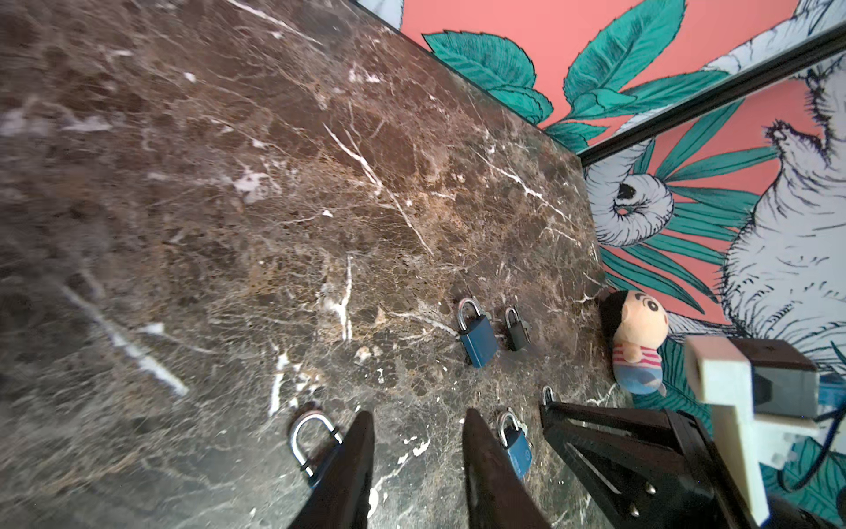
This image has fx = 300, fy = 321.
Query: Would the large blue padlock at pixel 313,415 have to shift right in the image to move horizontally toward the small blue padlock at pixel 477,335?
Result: yes
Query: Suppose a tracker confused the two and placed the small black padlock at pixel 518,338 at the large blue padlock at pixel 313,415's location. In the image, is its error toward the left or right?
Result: left
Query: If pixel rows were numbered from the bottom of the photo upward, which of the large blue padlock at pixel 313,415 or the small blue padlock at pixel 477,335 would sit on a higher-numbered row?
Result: the small blue padlock
